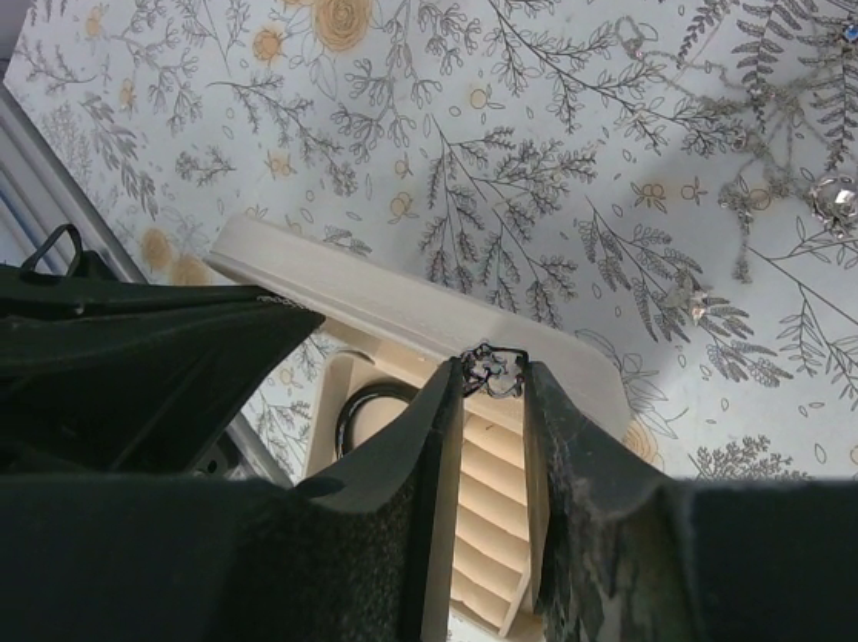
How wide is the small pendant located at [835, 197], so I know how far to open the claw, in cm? The small pendant located at [835, 197] is approximately 2.0cm in width.
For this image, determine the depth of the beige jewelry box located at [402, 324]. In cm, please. In this image, the depth of the beige jewelry box located at [402, 324] is roughly 18.4cm.
